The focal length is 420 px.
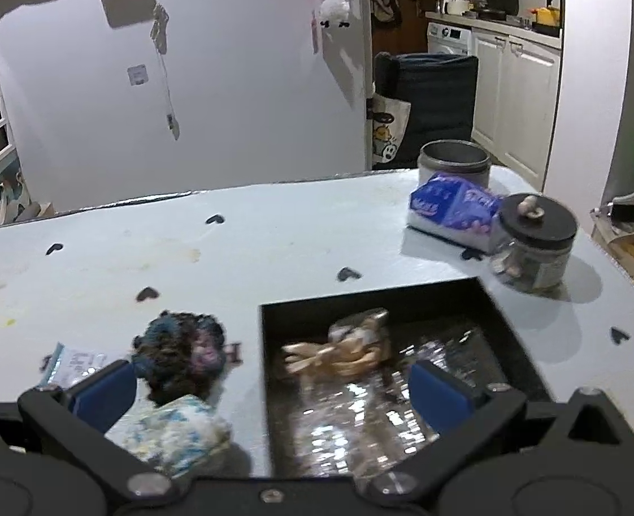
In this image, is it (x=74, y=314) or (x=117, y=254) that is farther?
(x=117, y=254)

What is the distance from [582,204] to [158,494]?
2.045 metres

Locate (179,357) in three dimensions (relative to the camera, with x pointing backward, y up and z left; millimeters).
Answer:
(-325, -82, 111)

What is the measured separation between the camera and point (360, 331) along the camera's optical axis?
1.129 feet

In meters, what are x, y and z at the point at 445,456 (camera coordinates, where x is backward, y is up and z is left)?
(-0.063, -0.033, -0.022)

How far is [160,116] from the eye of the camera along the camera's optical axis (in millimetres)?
1151

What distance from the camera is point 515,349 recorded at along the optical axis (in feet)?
0.991

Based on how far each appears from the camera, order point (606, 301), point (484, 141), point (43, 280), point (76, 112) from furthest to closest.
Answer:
point (484, 141) → point (76, 112) → point (43, 280) → point (606, 301)

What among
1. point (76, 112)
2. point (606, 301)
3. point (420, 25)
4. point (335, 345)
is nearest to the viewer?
point (335, 345)

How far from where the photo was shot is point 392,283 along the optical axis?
0.470m

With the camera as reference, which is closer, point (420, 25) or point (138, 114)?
point (138, 114)

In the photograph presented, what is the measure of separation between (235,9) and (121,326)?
0.970 m

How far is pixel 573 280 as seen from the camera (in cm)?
45.2

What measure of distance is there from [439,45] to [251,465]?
122.07 inches

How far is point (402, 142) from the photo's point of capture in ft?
4.484

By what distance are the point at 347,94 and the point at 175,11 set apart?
1.861 feet

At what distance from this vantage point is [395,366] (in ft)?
1.130

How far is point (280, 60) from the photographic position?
112.0 cm

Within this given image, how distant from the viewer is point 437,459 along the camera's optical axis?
0.063 m

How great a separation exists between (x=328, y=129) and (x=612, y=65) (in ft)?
4.017

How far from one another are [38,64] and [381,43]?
106.65 inches

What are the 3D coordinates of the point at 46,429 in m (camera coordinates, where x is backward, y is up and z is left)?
(-0.061, -0.032, 0.049)

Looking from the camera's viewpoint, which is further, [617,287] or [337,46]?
[337,46]
